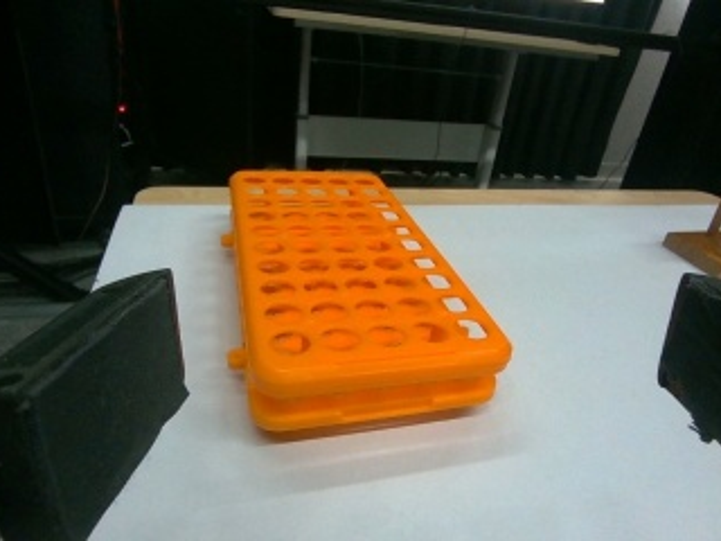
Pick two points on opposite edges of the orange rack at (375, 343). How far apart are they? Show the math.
Physical size ≈ 12.5 cm
Opposite edges: (239, 302), (471, 293)
Apparent size = √((471 - 239)² + (302 - 293)²) = 232 px
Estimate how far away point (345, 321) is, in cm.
24.0
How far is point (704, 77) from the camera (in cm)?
133.6
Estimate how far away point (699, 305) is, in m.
0.078
